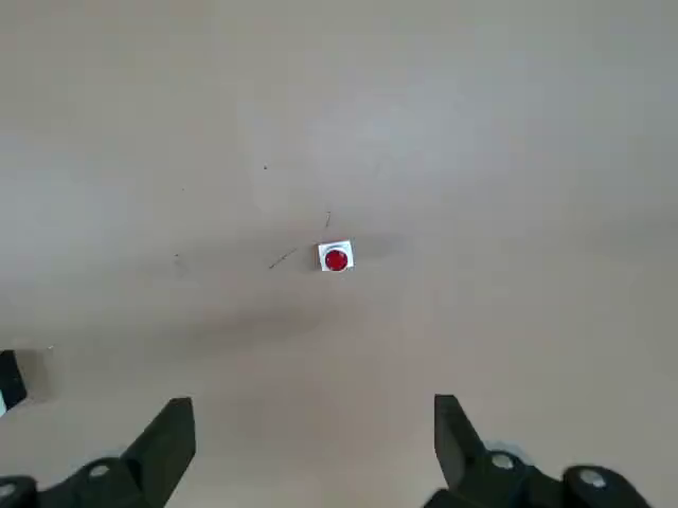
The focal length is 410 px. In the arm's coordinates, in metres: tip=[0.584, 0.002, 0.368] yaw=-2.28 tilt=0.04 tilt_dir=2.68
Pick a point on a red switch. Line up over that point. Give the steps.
Red switch: pixel (336, 258)
Spot straight below the gripper: (330, 267)
Offset right in the picture ≈ 0.006 m
Offset up in the picture ≈ 0.008 m
Picture right, in the arm's axes = (cos(yaw), sin(yaw)) = (cos(-2.28), sin(-2.28)) = (-0.651, -0.759)
Picture up, in the arm's axes = (-sin(yaw), cos(yaw)) = (0.759, -0.651)
Move = offset right × picture right + offset up × picture up = 0.006 × (-0.651, -0.759) + 0.008 × (0.759, -0.651) = (0.002, -0.010) m
New position = tip + move = (0.584, 0.002) + (0.002, -0.010) = (0.586, -0.008) m
Length of the move = √(0.002² + (-0.010)²) = 0.010 m
Lined up to begin with (within 0.02 m)? 0.010 < 0.02, so yes
